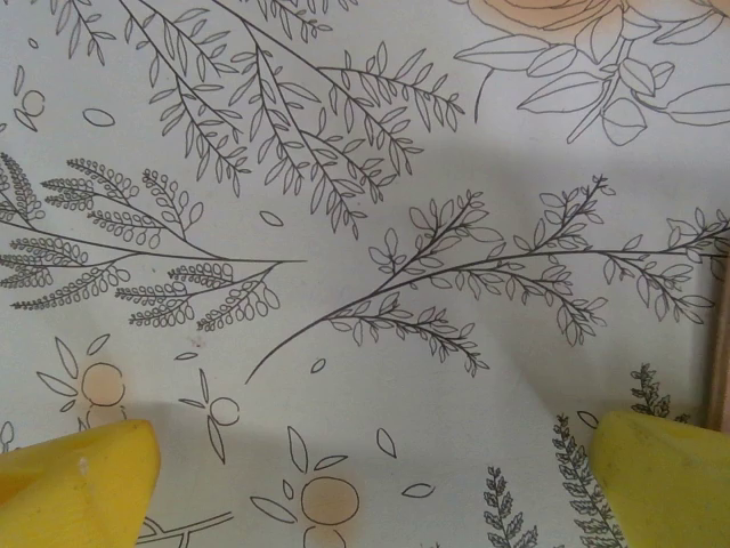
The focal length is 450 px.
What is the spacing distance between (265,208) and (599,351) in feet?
0.26

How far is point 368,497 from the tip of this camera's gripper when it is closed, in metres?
0.01

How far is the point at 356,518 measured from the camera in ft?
0.32

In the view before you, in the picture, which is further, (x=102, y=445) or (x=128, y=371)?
(x=128, y=371)

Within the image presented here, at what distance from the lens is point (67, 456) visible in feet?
0.24

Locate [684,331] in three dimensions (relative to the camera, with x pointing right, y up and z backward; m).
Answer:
(0.065, -0.012, -0.091)

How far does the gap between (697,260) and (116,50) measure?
13.6 cm

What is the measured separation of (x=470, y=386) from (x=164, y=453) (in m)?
0.07

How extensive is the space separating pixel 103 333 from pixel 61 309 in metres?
0.01

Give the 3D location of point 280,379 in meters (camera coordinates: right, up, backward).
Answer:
(-0.020, -0.023, -0.098)

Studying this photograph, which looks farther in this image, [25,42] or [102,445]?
[25,42]

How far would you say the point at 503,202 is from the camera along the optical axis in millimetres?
94

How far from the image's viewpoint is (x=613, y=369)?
92 mm

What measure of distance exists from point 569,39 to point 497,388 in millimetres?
76

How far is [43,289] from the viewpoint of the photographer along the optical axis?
0.10m

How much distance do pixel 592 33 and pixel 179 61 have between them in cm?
9.1

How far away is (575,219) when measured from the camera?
0.305 ft

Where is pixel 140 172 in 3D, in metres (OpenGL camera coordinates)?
(-0.052, 0.023, -0.101)

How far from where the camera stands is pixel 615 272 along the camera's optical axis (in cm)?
9.2

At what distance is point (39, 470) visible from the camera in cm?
7.1

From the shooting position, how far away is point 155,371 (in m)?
0.10

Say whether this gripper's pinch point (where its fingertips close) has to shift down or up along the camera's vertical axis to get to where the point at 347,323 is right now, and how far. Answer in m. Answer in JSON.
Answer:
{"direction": "up", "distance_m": 0.024}

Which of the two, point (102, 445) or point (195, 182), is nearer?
point (102, 445)

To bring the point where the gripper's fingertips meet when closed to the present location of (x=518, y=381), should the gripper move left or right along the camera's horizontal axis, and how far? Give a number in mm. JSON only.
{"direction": "right", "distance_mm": 30}

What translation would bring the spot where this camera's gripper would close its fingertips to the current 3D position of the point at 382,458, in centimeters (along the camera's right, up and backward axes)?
(0.1, -0.6, -0.3)
